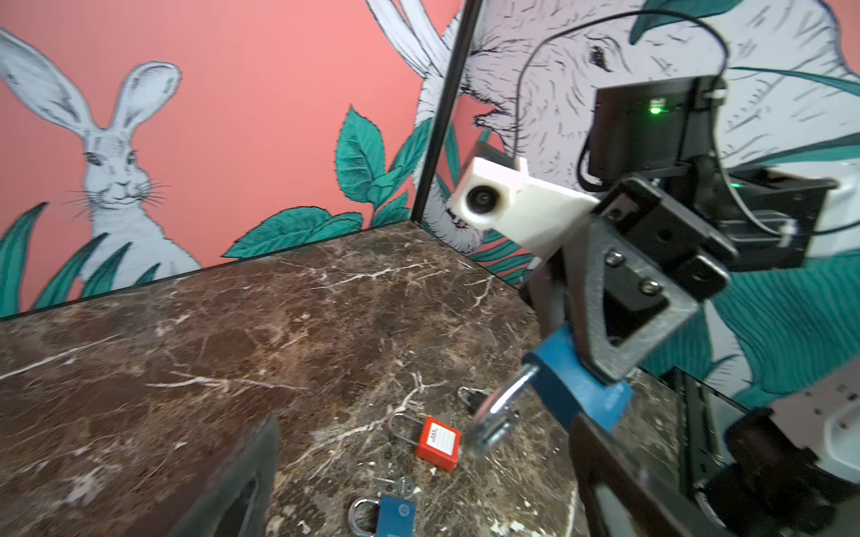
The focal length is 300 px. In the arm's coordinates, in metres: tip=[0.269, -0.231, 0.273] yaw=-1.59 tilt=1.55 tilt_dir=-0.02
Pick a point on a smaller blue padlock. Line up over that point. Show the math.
Smaller blue padlock: at (393, 514)
Where the gripper would land: below the picture
Error right in the picture ≈ 0.035 m
Error up in the picture ≈ 0.088 m
Picture right, in the arm's axes = (cos(yaw), sin(yaw)) = (cos(-1.59), sin(-1.59)) = (-0.019, -1.000)
Picture up, in the arm's axes = (-sin(yaw), cos(yaw)) = (1.000, -0.019)
Move = error right · picture right + error up · picture up = 0.035 · (-0.019, -1.000) + 0.088 · (1.000, -0.019) = (0.087, -0.037) m
Goal = tip + move = (0.269, -0.231) + (0.087, -0.037) = (0.356, -0.268) m
Distance to move = √(0.087² + (-0.037)²) = 0.095 m
Lined up already (within 0.02 m)? 0.095 ≥ 0.02, so no
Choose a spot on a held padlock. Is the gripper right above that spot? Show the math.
Held padlock: at (582, 395)
Where the gripper would land: below the picture
Error right in the picture ≈ 0.060 m
Error up in the picture ≈ 0.015 m
Picture right, in the arm's axes = (cos(yaw), sin(yaw)) = (cos(-1.59), sin(-1.59)) = (-0.019, -1.000)
Picture up, in the arm's axes = (-sin(yaw), cos(yaw)) = (1.000, -0.019)
Move = error right · picture right + error up · picture up = 0.060 · (-0.019, -1.000) + 0.015 · (1.000, -0.019) = (0.014, -0.060) m
Goal = tip + move = (0.269, -0.231) + (0.014, -0.060) = (0.283, -0.291) m
Distance to move = √(0.014² + (-0.060)²) = 0.062 m
Lined up (within 0.02 m)? 0.062 ≥ 0.02, so no
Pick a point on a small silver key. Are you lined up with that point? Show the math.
Small silver key: at (401, 486)
Where the gripper would land: below the picture
Error right in the picture ≈ 0.045 m
Error up in the picture ≈ 0.118 m
Picture right, in the arm's axes = (cos(yaw), sin(yaw)) = (cos(-1.59), sin(-1.59)) = (-0.019, -1.000)
Picture up, in the arm's axes = (-sin(yaw), cos(yaw)) = (1.000, -0.019)
Move = error right · picture right + error up · picture up = 0.045 · (-0.019, -1.000) + 0.118 · (1.000, -0.019) = (0.117, -0.047) m
Goal = tip + move = (0.269, -0.231) + (0.117, -0.047) = (0.386, -0.278) m
Distance to move = √(0.117² + (-0.047)²) = 0.126 m
Lined up (within 0.02 m)? 0.126 ≥ 0.02, so no
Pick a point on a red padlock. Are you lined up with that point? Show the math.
Red padlock: at (436, 441)
Where the gripper would land: below the picture
Error right in the picture ≈ 0.080 m
Error up in the picture ≈ 0.157 m
Picture right, in the arm's axes = (cos(yaw), sin(yaw)) = (cos(-1.59), sin(-1.59)) = (-0.019, -1.000)
Picture up, in the arm's axes = (-sin(yaw), cos(yaw)) = (1.000, -0.019)
Move = error right · picture right + error up · picture up = 0.080 · (-0.019, -1.000) + 0.157 · (1.000, -0.019) = (0.155, -0.083) m
Goal = tip + move = (0.269, -0.231) + (0.155, -0.083) = (0.424, -0.314) m
Distance to move = √(0.155² + (-0.083)²) = 0.176 m
Lined up (within 0.02 m)? 0.176 ≥ 0.02, so no
